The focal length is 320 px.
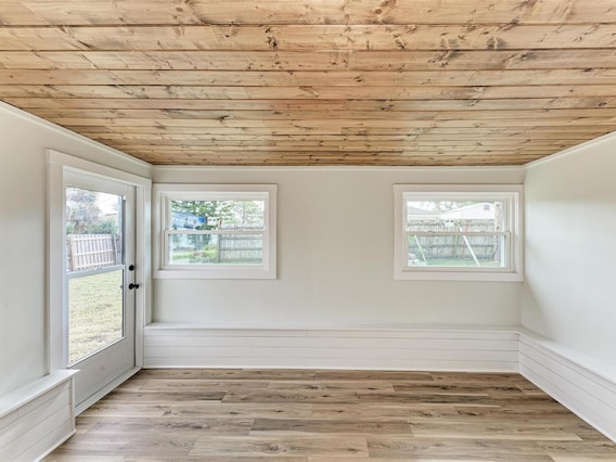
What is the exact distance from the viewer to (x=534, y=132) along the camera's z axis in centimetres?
238

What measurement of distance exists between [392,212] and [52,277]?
3.10m

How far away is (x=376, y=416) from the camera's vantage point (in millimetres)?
2565

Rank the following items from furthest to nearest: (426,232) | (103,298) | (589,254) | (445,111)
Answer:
(426,232) → (103,298) → (589,254) → (445,111)

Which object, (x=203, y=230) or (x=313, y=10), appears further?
(x=203, y=230)

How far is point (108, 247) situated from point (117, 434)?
1.62 meters

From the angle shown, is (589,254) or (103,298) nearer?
(589,254)

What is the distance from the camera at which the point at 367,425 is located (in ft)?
8.05

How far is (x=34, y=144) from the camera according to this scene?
226 cm

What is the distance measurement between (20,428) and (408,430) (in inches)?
99.6

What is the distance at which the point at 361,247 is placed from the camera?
3.65 meters

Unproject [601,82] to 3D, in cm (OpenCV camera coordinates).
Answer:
(153, -77, 160)

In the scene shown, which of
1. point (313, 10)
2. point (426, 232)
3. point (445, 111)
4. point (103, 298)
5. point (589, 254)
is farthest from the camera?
point (426, 232)

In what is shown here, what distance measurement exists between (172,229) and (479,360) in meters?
3.74

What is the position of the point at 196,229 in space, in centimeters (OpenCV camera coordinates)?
(-130, -2, 385)

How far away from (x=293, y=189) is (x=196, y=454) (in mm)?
2554

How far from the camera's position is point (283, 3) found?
1.17 meters

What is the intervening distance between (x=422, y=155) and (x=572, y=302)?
1895 mm

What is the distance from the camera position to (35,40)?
141cm

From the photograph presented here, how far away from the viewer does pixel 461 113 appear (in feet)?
6.63

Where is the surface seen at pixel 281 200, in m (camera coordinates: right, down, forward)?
(-0.30, -0.36, 3.70)

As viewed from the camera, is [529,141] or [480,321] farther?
[480,321]

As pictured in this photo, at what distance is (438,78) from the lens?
5.27 ft
